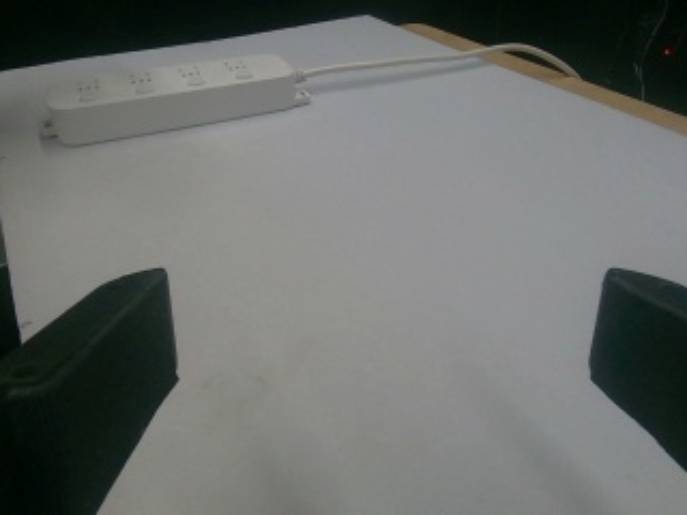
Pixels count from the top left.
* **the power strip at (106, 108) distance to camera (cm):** 36.0
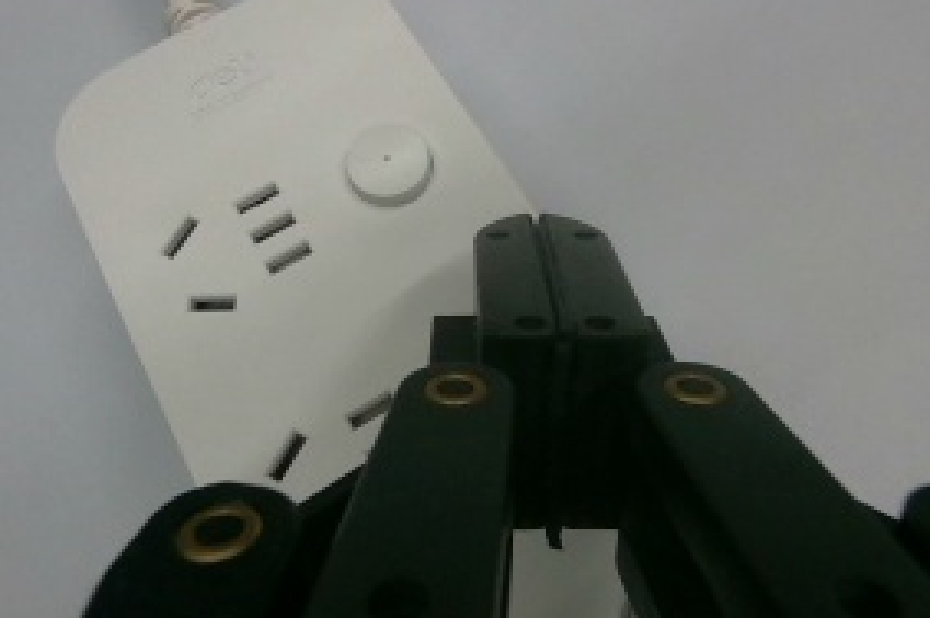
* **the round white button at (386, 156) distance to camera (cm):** 12.3
